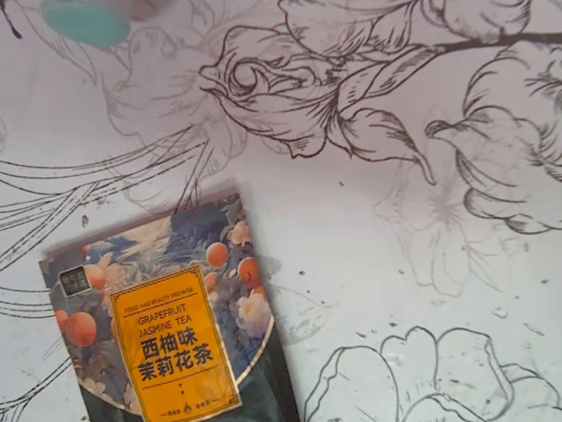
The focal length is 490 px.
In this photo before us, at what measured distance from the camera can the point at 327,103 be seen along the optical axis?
18.0 centimetres

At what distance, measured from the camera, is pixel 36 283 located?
19.8cm

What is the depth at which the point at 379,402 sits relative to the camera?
0.185 metres

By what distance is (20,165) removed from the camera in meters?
0.195

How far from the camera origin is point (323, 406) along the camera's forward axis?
7.38 inches

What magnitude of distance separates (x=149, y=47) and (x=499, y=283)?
15.3cm

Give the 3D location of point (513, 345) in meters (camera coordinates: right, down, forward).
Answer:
(0.085, 0.045, 0.178)

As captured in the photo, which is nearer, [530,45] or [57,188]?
[530,45]

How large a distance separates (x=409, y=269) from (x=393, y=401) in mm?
46

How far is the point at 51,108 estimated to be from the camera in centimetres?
19.3

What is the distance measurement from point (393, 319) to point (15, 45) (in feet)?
0.562

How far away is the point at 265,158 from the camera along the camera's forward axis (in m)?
0.185

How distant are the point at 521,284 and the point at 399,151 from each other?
6.4cm

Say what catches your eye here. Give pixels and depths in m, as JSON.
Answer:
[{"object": "table", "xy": [402, 240], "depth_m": 0.180}, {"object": "orange-label tea bag", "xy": [173, 345], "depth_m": 0.187}]

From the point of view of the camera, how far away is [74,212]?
194 millimetres

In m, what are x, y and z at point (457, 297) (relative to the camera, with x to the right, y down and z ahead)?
(0.065, 0.029, 0.179)
